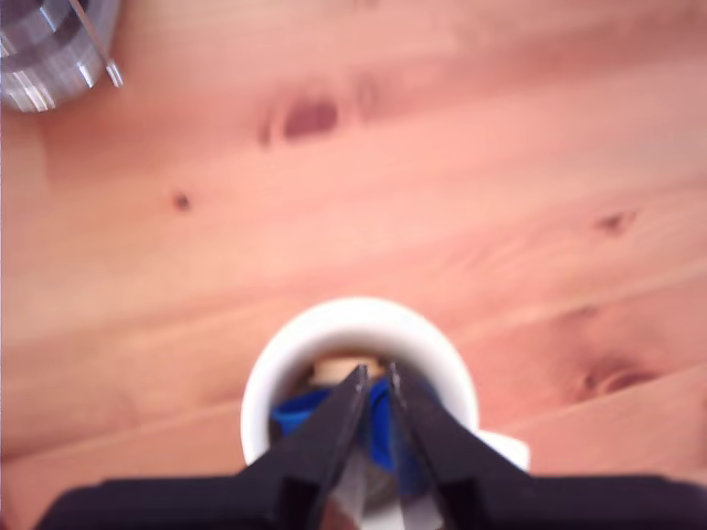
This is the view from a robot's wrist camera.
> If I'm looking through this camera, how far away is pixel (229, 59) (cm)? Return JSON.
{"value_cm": 31.9}
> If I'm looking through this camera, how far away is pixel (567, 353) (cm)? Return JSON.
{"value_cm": 26.7}
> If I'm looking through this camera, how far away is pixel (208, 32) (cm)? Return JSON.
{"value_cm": 32.5}
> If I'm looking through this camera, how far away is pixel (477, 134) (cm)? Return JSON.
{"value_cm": 31.1}
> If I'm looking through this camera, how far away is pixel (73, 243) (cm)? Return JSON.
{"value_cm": 27.2}
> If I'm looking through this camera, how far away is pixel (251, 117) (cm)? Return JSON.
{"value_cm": 30.5}
